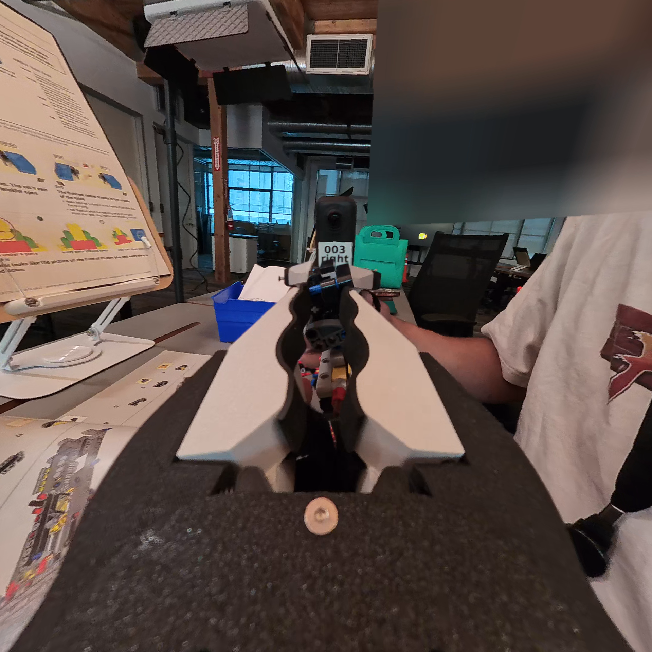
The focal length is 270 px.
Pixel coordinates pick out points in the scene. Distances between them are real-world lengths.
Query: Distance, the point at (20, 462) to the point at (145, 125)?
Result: Looks like 5824 mm.
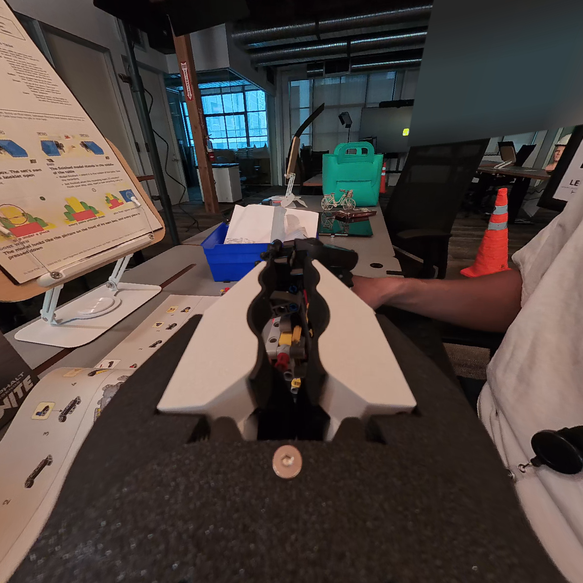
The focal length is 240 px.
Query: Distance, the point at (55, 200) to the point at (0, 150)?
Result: Looks like 80 mm.
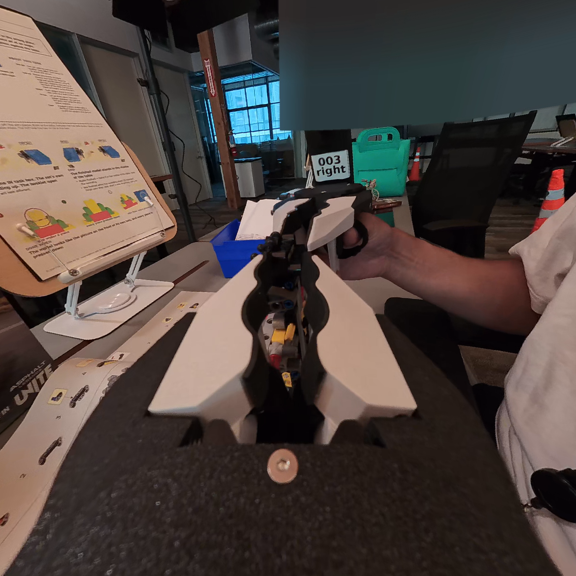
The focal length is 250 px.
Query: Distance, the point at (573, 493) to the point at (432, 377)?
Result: Looks like 238 mm.
